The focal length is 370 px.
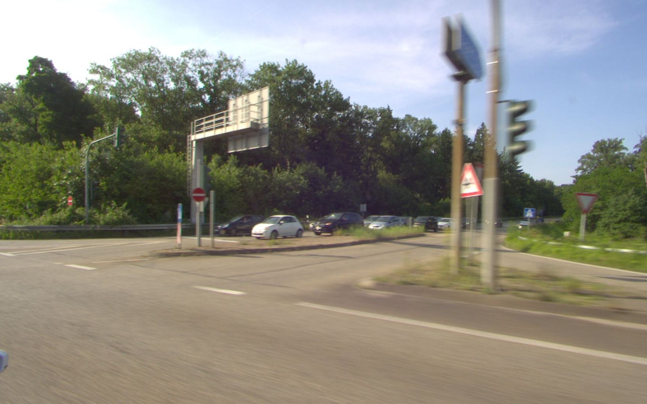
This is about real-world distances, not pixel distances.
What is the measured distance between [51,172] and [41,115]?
25.7 meters

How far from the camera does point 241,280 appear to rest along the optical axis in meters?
8.94

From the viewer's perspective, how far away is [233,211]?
3362 cm

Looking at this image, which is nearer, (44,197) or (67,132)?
(44,197)

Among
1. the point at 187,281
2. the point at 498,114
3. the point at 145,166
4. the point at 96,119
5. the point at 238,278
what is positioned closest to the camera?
the point at 498,114

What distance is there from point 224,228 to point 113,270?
608 inches

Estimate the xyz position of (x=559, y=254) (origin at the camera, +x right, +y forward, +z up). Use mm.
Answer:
(11273, 17220, -2392)

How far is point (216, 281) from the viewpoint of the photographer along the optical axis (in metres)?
8.71

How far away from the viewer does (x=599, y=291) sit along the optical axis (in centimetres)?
690

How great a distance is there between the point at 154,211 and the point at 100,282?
21.9 m

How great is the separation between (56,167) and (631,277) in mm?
37052

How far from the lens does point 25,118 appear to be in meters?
48.0

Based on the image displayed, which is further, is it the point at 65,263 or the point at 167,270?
the point at 65,263

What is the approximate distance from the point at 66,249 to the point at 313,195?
29.7m

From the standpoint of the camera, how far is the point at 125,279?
28.9ft

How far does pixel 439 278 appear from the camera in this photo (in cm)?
784

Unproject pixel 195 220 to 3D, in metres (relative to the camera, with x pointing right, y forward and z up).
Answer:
(-9.57, 28.19, -1.38)

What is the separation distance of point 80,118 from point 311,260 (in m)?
44.9

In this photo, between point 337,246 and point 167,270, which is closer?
point 167,270

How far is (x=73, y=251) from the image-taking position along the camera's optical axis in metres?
15.2

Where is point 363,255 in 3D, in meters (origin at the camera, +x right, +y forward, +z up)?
(1.71, 15.68, -2.21)

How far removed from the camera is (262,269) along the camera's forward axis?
1087cm

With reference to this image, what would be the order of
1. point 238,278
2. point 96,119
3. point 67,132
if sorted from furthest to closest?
point 96,119 > point 67,132 > point 238,278
